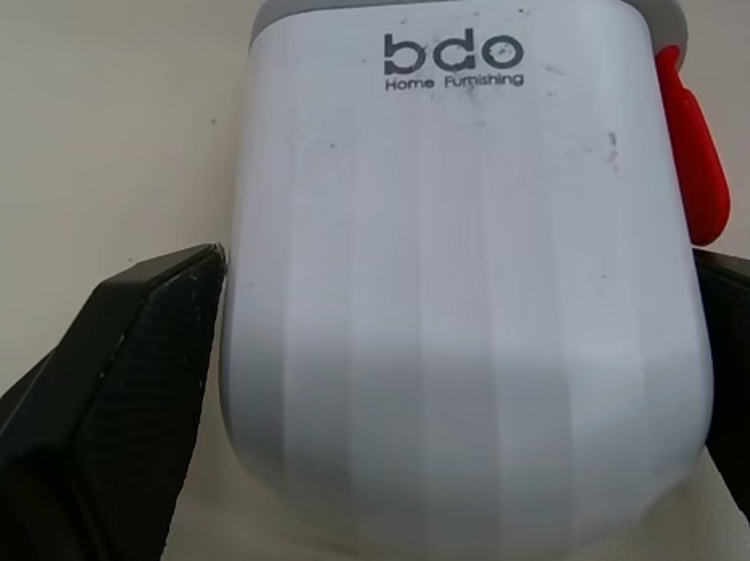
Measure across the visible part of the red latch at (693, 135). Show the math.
True span ≈ 3.2 cm
Edge pixels: (675, 47), (715, 241)
Apparent span = √((715 − 675)² + (241 − 47)²) = 198 px
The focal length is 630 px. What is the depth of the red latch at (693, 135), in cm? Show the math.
Depth = focal length × true span ÷ apparent span = 630 × 3.2 ÷ 198 = 10.2 cm
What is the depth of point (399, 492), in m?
0.070
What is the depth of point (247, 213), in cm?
8.3
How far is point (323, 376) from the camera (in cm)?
7.2
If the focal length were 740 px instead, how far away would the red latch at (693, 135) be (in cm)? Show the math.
Depth = focal length × true span ÷ apparent span = 740 × 3.2 ÷ 198 = 12.0 cm
